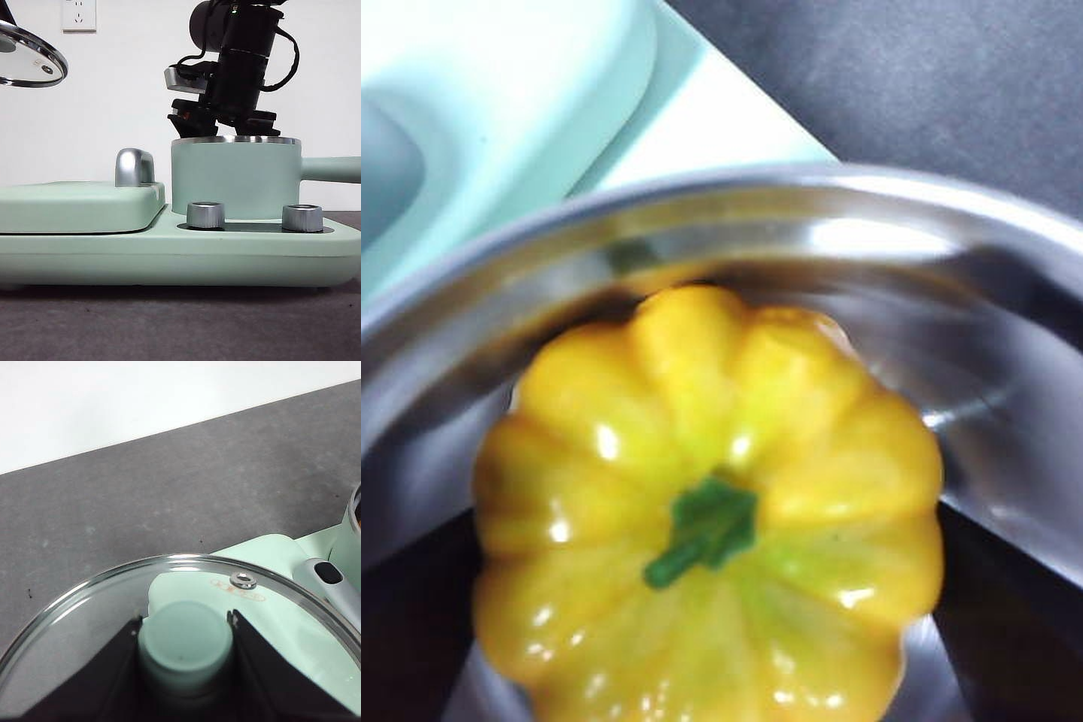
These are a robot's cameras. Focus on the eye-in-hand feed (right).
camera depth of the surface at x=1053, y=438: 12cm
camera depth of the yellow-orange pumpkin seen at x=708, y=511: 9cm
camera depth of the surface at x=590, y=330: 10cm
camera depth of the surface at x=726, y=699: 8cm
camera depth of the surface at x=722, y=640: 8cm
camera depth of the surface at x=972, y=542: 10cm
